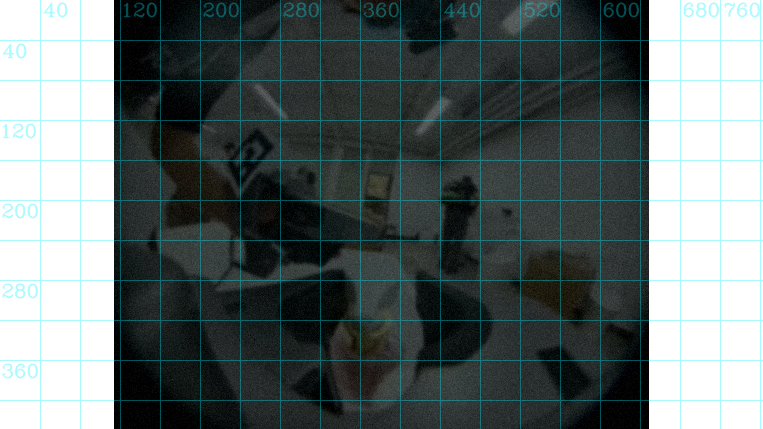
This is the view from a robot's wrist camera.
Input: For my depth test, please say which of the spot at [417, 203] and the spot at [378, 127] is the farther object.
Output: Looks like the spot at [417, 203].
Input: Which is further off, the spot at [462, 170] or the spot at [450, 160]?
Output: I think the spot at [450, 160].
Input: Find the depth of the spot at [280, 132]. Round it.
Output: It's about 2.9 m away.
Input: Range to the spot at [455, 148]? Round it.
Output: I'd estimate 2.7 m.
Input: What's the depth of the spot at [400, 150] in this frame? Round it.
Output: Somewhere near 3.8 m.
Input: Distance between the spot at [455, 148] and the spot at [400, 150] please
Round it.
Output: I get 1.7 m.
